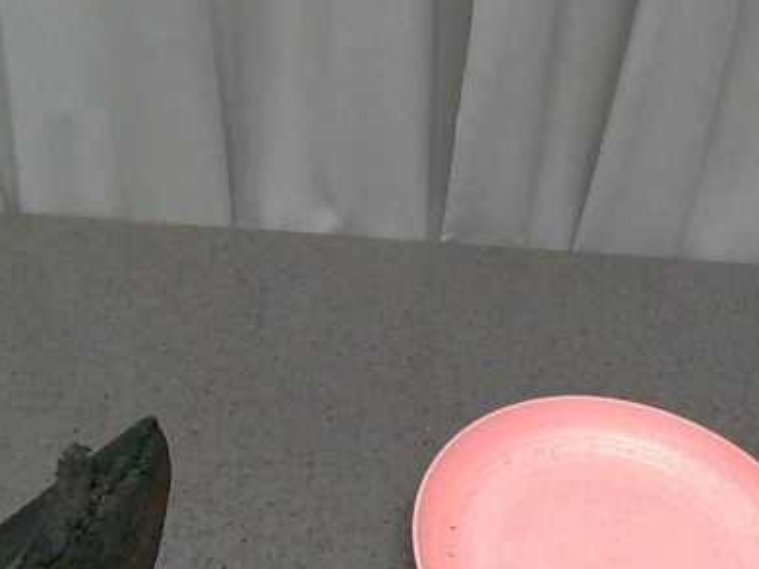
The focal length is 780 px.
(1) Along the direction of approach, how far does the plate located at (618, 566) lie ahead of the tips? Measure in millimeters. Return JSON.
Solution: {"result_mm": 218}
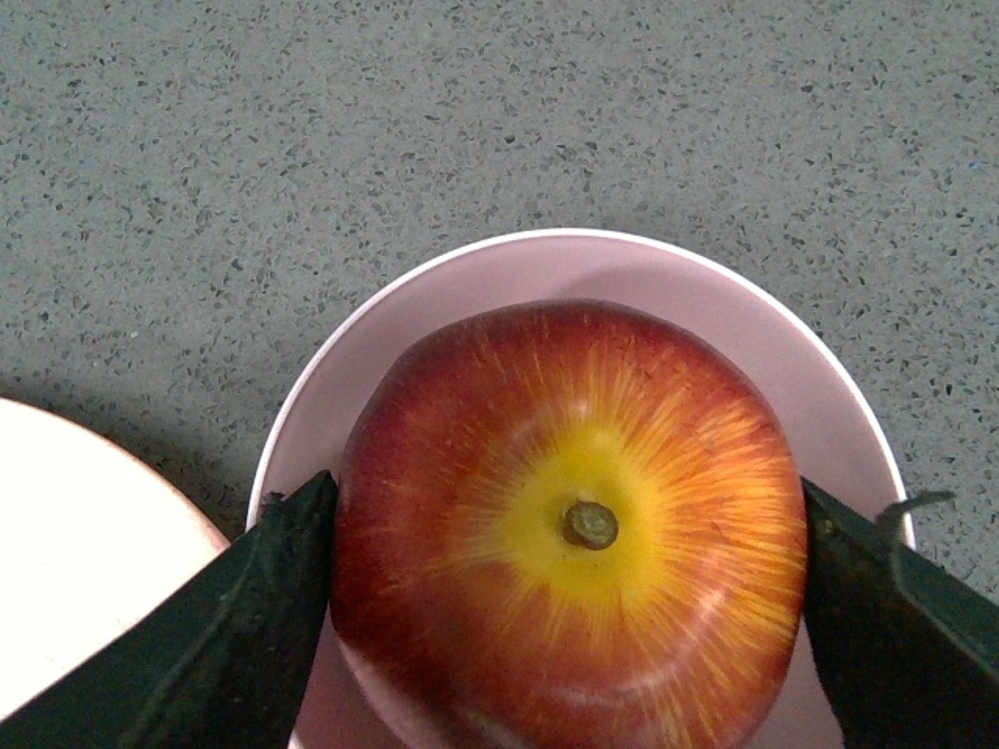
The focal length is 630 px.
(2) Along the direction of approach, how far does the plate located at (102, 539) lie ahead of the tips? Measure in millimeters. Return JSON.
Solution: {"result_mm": 22}
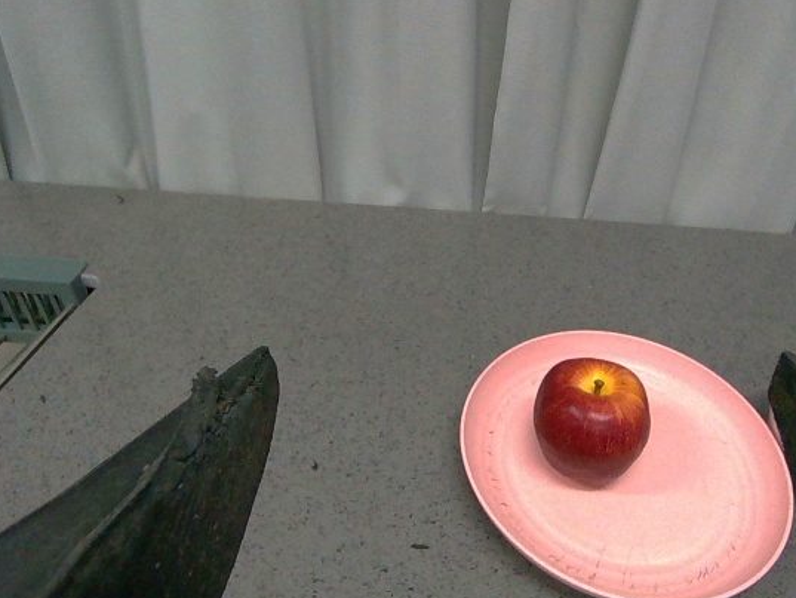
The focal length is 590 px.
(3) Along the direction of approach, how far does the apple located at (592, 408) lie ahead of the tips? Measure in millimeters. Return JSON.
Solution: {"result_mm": 200}
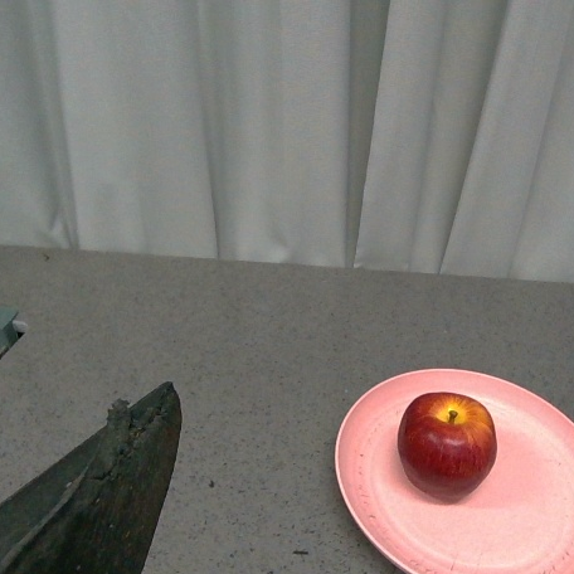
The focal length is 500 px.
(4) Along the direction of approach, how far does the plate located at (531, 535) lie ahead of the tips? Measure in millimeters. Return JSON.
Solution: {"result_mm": 168}
